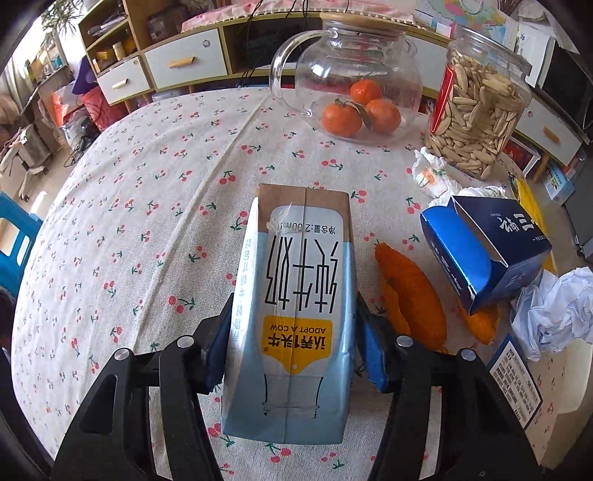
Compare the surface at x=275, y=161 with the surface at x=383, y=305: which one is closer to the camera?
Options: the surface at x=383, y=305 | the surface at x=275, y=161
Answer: the surface at x=383, y=305
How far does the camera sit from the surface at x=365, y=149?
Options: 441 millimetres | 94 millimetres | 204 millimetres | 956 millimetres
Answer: 204 millimetres
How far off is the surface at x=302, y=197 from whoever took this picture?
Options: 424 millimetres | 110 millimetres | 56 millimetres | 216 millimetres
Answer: 110 millimetres
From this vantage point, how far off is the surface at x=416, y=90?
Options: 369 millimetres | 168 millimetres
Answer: 168 millimetres
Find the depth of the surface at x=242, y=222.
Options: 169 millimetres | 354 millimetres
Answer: 169 millimetres
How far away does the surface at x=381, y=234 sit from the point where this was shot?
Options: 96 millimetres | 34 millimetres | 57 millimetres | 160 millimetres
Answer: 160 millimetres
